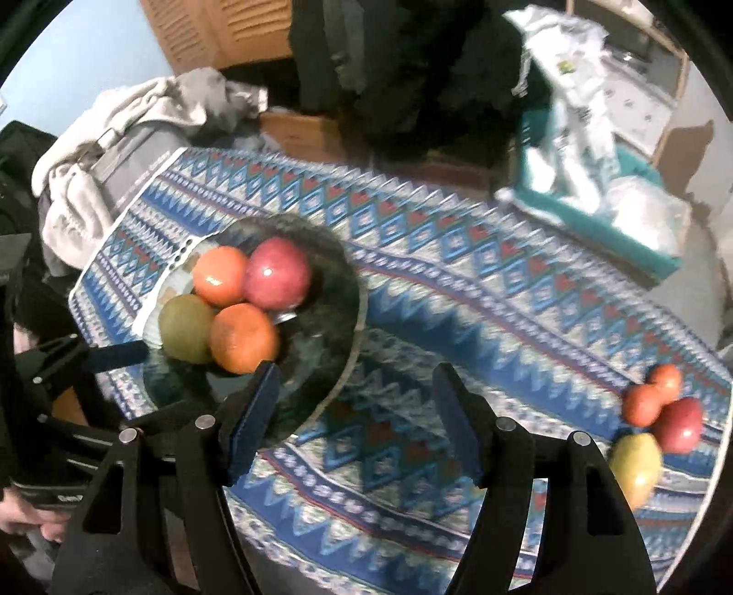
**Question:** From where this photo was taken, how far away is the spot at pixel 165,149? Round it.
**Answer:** 44cm

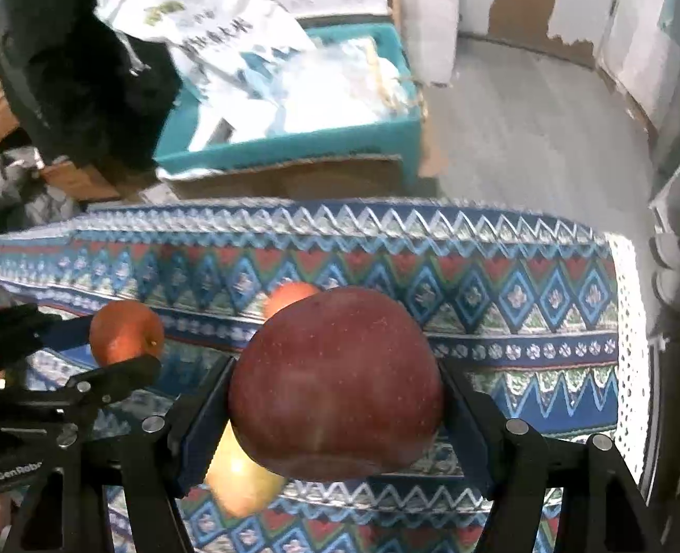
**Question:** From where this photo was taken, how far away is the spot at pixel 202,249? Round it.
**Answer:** 27cm

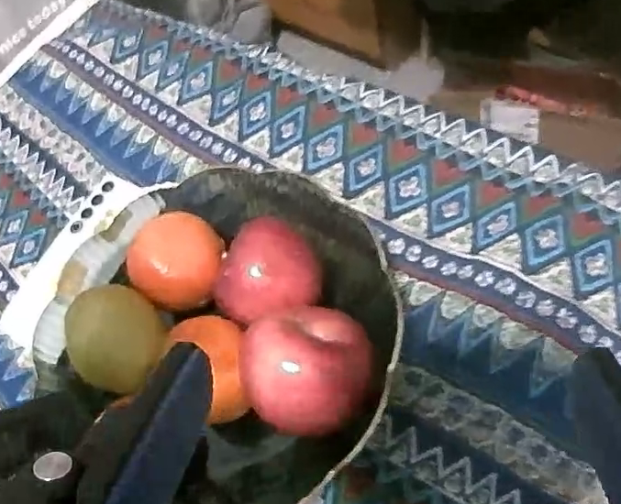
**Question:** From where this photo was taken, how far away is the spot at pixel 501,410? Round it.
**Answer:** 29cm

